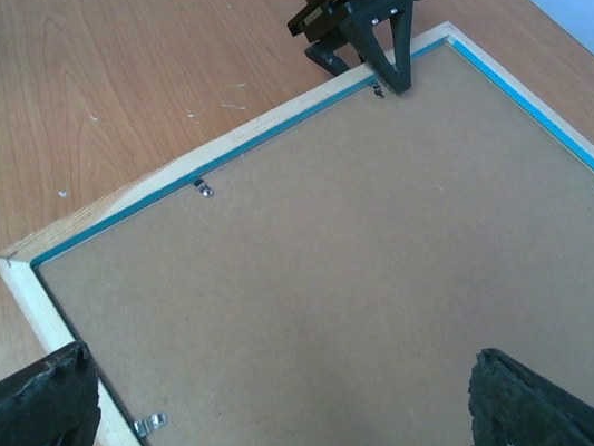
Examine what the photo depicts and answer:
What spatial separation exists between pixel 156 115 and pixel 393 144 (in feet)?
0.696

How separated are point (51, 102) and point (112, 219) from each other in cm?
14.8

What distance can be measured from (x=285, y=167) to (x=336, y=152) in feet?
0.158

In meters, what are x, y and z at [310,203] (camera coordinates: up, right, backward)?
(0.015, 0.010, -0.342)

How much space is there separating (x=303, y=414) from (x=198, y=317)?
0.089 metres

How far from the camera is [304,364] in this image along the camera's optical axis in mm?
280

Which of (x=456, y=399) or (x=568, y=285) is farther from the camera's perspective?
(x=568, y=285)

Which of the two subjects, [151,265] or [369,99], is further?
[369,99]

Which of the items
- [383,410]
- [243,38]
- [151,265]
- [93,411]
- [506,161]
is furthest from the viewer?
[243,38]

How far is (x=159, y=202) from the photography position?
12.71 inches

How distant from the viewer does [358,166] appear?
0.369 m

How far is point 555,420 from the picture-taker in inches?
2.79

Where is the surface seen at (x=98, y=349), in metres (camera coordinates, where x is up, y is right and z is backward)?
(-0.078, -0.122, -0.264)

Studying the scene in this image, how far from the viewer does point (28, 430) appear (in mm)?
72

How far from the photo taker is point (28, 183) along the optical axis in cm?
32.5

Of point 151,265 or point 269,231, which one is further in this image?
point 269,231

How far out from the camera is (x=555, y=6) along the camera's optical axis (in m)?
0.583

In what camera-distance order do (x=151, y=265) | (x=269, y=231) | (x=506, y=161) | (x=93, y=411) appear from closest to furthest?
(x=93, y=411)
(x=151, y=265)
(x=269, y=231)
(x=506, y=161)

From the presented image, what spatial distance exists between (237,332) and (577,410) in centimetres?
23.3

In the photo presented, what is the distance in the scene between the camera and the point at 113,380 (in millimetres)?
257

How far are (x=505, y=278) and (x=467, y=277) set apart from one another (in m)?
0.031

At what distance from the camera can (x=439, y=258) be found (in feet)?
1.106

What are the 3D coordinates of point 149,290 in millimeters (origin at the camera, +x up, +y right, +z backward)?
(-45, -98, -287)
